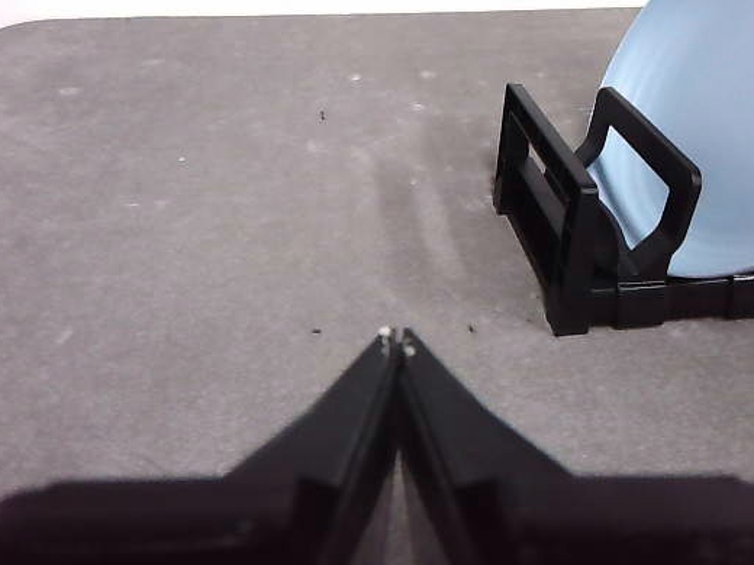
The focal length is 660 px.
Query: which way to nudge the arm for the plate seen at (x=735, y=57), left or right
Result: right
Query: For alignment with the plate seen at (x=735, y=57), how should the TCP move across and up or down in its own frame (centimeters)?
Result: right: 17.6 centimeters; up: 3.0 centimeters
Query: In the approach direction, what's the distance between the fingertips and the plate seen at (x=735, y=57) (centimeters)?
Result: 23.7 centimeters
